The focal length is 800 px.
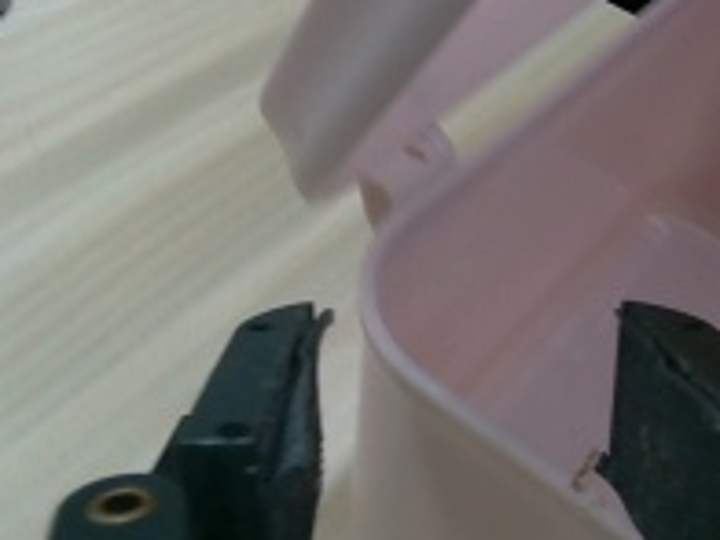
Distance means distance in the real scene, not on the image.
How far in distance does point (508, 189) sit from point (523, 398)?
0.10 meters

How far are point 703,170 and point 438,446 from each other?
0.21 m

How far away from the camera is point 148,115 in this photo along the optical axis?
1.161 ft

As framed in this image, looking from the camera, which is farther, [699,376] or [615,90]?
[615,90]

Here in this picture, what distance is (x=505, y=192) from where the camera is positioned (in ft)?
0.63

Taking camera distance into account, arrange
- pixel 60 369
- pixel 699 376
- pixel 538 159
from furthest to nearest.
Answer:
1. pixel 60 369
2. pixel 538 159
3. pixel 699 376

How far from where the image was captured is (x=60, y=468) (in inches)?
9.69

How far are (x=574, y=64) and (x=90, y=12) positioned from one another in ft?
0.78

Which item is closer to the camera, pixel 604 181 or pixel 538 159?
pixel 538 159

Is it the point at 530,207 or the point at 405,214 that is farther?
the point at 530,207

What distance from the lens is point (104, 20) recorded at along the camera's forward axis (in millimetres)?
396

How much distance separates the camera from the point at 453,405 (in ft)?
0.42

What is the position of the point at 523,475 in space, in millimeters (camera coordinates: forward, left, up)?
(111, -23, -29)

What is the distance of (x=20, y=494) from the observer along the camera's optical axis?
24.0 centimetres

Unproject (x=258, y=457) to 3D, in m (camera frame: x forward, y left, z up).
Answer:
(0.072, 0.009, -0.017)

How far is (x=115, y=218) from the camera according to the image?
314 millimetres

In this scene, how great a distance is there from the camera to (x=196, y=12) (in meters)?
0.41

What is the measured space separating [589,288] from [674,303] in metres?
0.03

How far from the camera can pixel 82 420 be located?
258mm

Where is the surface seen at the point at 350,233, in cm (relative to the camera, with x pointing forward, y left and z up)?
(31.6, 0.3, 1.4)

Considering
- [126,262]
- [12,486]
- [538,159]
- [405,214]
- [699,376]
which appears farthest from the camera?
[126,262]

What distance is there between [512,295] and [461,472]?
0.12 meters
